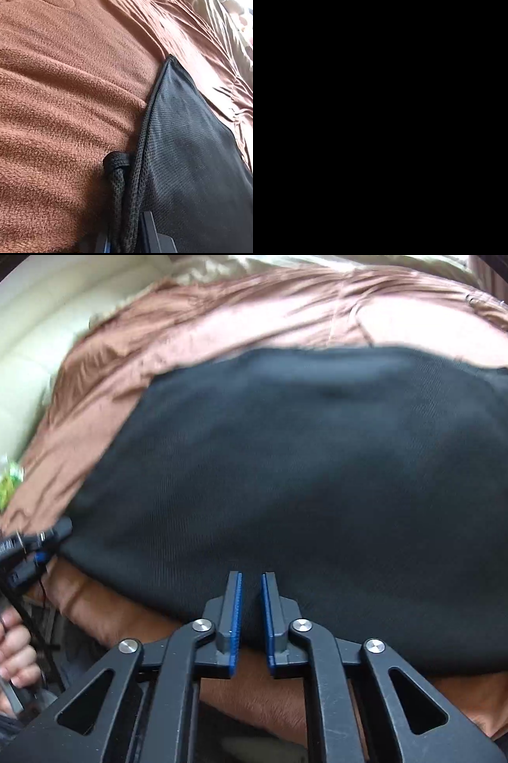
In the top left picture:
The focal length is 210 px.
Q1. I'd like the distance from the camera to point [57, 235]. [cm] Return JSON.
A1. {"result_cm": 8.6}

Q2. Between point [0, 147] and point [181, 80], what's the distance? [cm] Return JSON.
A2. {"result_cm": 25.9}

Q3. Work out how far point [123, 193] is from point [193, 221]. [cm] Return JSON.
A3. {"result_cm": 7.8}

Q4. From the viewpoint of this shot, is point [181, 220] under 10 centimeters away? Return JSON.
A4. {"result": false}

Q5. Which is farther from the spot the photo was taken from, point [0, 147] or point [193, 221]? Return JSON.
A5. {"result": "point [193, 221]"}

